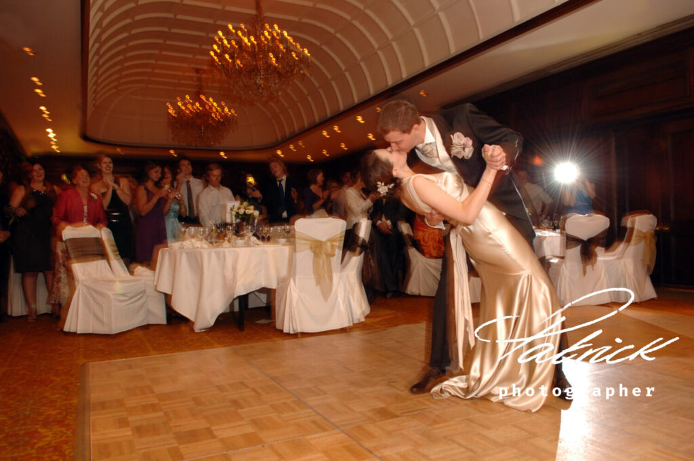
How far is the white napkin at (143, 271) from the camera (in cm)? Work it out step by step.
Opposite edges: (132, 270), (154, 272)
True size ≈ 22.7 cm
Size in pixels = √((154 − 132)² + (272 − 270)²) = 22 px
Focal length ≈ 510 px
Depth = focal length × true size / size in pixels = 510 × 22.7 / 22 = 526.2 cm
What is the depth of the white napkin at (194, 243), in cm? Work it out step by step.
Opposite edges: (173, 243), (210, 243)
True size ≈ 34.7 cm
Size in pixels = 210 − 173 = 37 px
Depth = focal length × true size / size in pixels = 510 × 34.7 / 37 = 478.3 cm
